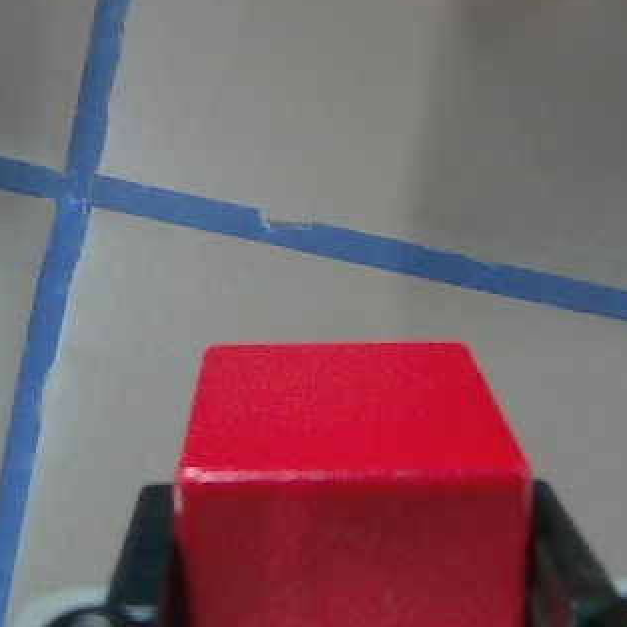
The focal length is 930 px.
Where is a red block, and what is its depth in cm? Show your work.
Position in the image: (356, 478)
Edge pixels: (176, 510), (528, 510)
Apparent span = 528 - 176 = 352 px
True span ≈ 4.8 cm
Depth = focal length * true span / apparent span = 930 * 4.8 / 352 = 12.7 cm
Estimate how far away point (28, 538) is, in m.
0.304
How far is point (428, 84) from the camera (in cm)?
27.0
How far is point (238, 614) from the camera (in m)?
0.130
